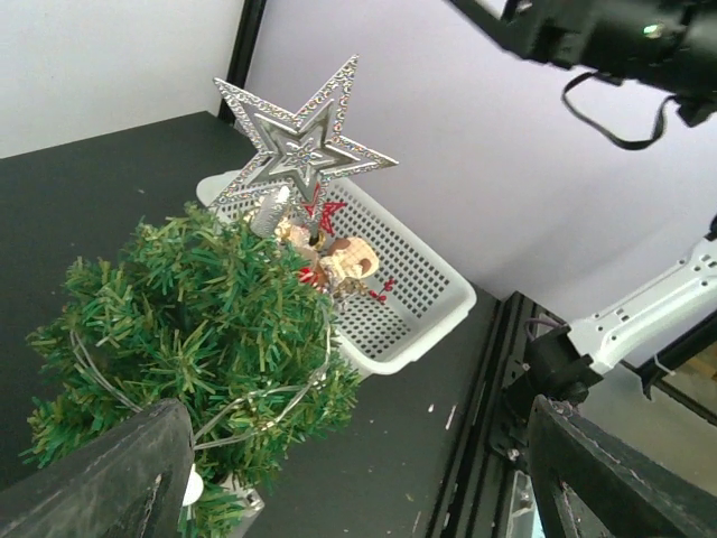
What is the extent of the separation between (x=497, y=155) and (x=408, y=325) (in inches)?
14.31

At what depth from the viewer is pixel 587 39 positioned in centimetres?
26.3

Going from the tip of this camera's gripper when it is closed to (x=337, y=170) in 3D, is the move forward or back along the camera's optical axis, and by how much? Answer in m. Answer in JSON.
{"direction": "forward", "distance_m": 0.117}

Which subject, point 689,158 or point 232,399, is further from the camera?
point 689,158

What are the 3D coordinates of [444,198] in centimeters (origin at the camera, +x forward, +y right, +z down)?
(87.6, 16.6, -14.7)

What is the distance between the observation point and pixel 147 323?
25.6 cm

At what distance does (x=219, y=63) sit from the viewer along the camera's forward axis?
866mm

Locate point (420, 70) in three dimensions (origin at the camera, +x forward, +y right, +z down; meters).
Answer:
(0.783, 0.108, -0.362)

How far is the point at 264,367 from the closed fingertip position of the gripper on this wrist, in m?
0.16

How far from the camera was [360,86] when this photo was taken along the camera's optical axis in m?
0.84

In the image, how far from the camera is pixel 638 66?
27.0 centimetres

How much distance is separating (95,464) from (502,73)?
80.8cm

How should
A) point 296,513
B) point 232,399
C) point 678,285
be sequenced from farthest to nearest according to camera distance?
point 678,285
point 296,513
point 232,399

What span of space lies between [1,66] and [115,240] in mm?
240

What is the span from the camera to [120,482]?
0.222 feet

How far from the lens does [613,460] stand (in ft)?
0.21

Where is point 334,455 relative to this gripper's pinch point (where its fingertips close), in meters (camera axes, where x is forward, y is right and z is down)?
(0.387, -0.029, 0.168)

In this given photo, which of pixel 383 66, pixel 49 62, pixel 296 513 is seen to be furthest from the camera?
pixel 383 66

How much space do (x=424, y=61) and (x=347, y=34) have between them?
15.4 cm

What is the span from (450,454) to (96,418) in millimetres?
436

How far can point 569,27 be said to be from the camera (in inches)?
9.81

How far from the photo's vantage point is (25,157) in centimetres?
60.9

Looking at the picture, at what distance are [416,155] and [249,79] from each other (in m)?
0.40

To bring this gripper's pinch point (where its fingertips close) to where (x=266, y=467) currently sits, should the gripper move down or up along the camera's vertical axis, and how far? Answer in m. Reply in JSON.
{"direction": "down", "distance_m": 0.085}

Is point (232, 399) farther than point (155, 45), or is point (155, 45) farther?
point (155, 45)

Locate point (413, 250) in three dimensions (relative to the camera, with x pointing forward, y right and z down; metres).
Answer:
(0.678, 0.082, -0.034)

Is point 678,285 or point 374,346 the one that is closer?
point 678,285
